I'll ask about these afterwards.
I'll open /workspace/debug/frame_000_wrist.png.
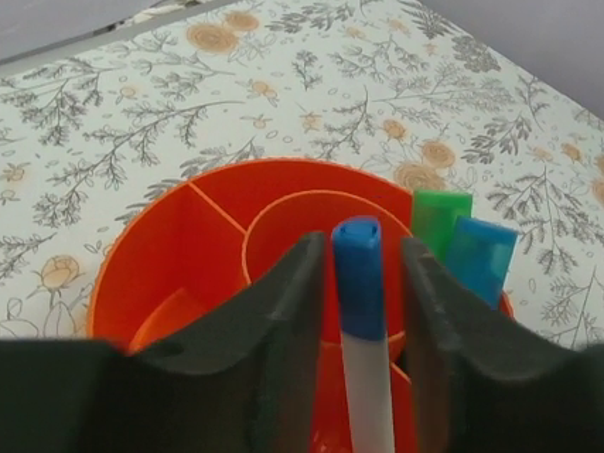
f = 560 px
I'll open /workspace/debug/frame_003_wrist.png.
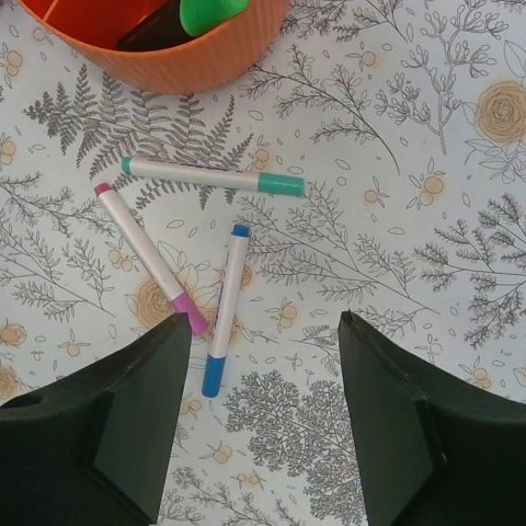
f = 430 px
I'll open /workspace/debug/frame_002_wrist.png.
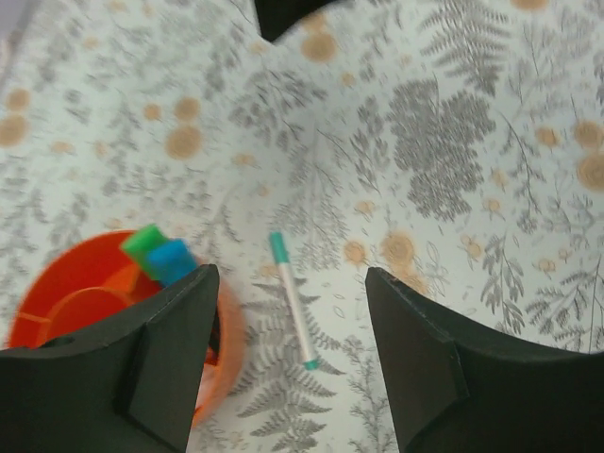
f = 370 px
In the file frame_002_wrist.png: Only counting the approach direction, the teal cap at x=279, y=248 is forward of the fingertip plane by 121 mm.
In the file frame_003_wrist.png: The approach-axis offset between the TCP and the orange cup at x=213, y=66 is 146 mm.
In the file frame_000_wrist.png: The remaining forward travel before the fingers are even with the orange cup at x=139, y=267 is 23 mm.
